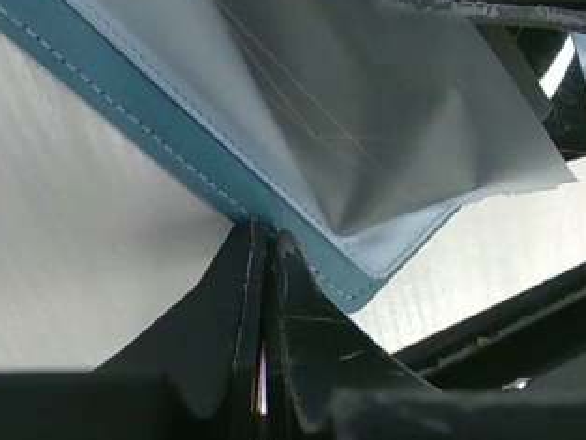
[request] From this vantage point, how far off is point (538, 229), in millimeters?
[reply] Around 177 mm.
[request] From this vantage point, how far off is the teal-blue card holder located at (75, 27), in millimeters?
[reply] Around 124 mm.
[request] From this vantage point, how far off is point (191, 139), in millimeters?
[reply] Around 138 mm.
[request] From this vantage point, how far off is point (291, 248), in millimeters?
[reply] Around 130 mm.
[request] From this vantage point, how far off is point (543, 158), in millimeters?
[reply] Around 146 mm.
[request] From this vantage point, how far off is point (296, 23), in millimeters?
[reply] Around 130 mm.
